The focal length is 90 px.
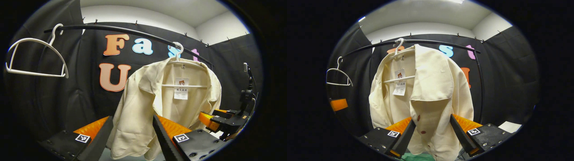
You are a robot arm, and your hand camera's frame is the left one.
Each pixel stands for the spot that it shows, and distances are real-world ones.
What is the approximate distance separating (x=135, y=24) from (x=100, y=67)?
868 mm

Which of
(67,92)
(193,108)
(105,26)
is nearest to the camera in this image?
(105,26)

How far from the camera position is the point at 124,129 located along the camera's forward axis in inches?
10.70

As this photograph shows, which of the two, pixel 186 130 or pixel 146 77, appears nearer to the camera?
pixel 186 130

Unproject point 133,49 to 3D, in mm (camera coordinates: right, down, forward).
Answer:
(-101, -380, 866)

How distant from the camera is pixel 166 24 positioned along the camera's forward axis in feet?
4.082

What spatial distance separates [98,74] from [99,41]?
458 millimetres

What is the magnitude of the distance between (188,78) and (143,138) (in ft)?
1.049

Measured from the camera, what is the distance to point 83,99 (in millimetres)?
720

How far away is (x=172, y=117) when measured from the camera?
290mm

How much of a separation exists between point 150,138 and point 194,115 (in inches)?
7.96

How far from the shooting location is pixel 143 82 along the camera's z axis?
0.998 ft

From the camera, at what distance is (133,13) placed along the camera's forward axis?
3.782 feet

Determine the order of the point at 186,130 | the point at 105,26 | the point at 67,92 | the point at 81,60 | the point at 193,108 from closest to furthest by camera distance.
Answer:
the point at 186,130 < the point at 105,26 < the point at 193,108 < the point at 67,92 < the point at 81,60

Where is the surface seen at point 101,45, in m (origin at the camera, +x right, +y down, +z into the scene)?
(-0.458, -0.444, 0.803)

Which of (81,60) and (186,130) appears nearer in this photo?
(186,130)

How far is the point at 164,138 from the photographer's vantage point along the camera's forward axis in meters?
0.074

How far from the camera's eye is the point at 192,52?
343 mm

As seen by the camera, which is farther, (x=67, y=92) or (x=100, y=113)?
(x=100, y=113)

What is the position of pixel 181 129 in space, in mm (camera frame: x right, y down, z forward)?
(54, 74, 90)

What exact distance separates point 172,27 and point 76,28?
1663 mm

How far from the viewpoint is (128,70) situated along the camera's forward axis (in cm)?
79.1

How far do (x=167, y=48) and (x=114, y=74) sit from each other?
2.328 ft
